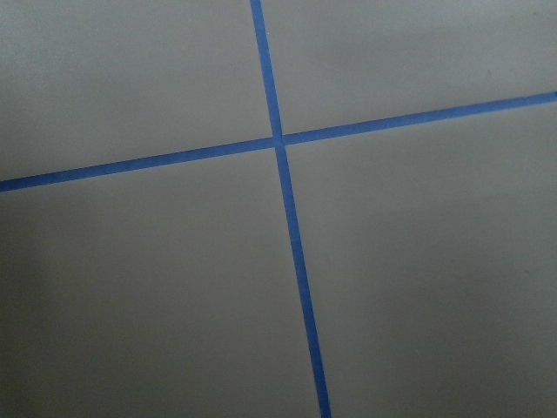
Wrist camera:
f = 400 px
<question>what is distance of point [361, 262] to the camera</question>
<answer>0.37 m.</answer>
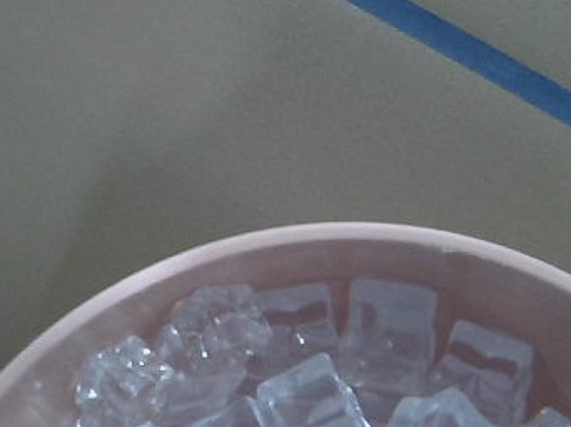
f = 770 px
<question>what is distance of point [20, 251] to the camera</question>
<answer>0.25 m.</answer>
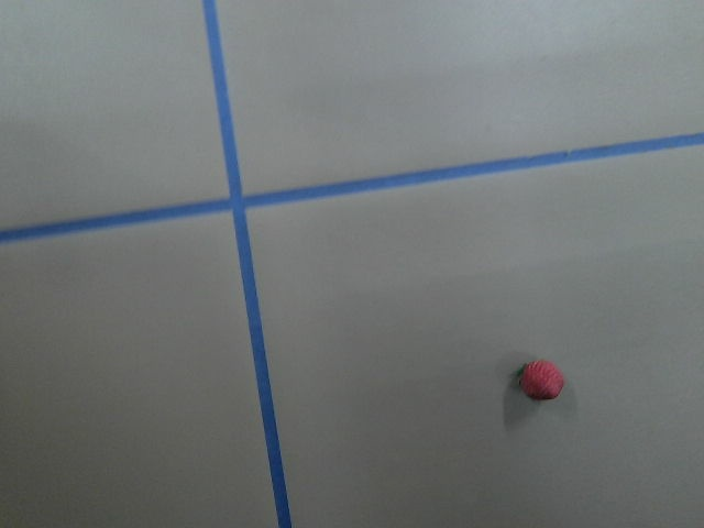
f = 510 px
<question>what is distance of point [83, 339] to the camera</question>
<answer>0.38 m.</answer>
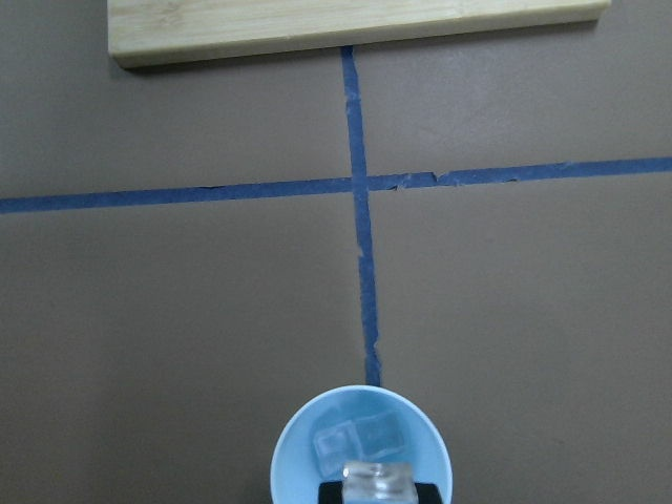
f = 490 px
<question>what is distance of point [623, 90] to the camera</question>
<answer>0.32 m.</answer>
